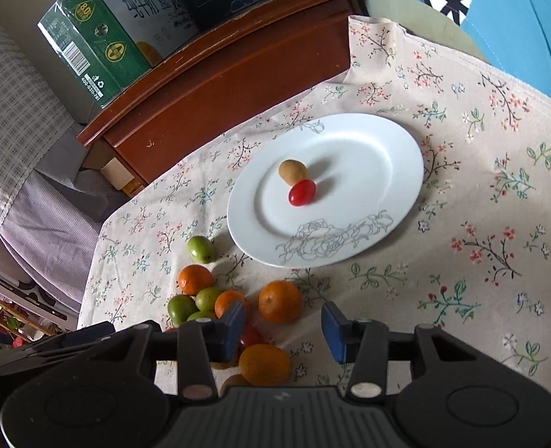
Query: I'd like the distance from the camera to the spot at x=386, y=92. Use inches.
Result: Its depth is about 13.0 in.
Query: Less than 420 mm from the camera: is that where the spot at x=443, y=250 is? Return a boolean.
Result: true
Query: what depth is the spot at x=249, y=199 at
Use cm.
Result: I'd say 31.1 cm.
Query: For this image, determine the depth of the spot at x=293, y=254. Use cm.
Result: It's about 23.6 cm away.
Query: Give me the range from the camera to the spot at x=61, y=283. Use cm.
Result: The depth is 58.4 cm.
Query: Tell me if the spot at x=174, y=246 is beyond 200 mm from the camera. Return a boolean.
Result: true
